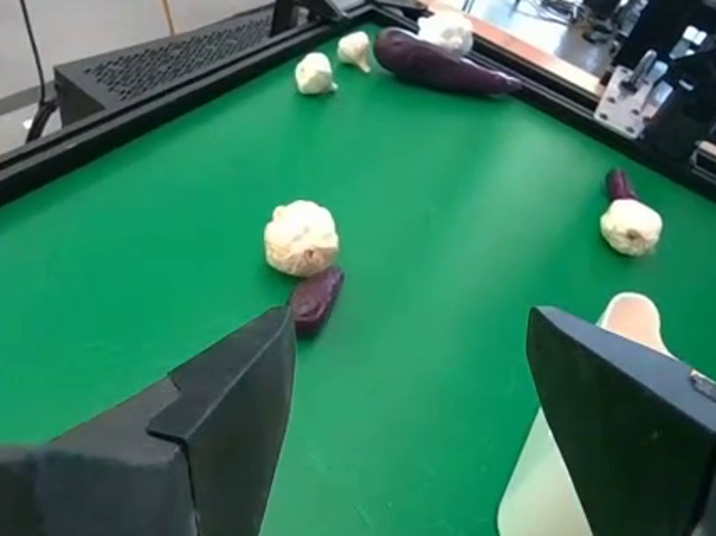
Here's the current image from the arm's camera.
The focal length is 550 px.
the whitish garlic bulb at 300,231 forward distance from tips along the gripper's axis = 0.209 metres
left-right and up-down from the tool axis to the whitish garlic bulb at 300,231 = 0.048 metres left, 0.047 metres down
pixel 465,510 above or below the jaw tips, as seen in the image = below
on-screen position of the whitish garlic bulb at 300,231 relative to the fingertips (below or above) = above
